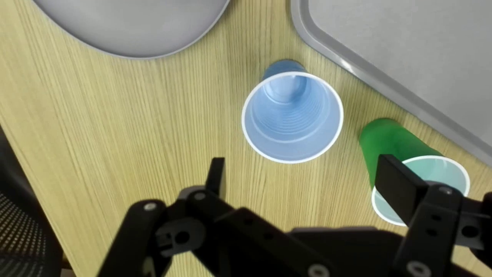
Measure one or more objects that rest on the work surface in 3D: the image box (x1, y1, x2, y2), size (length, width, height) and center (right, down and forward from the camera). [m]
1. blue plastic cup: [242, 60, 344, 164], [0.088, 0.088, 0.121], [0.047, -0.042, 0.310] m

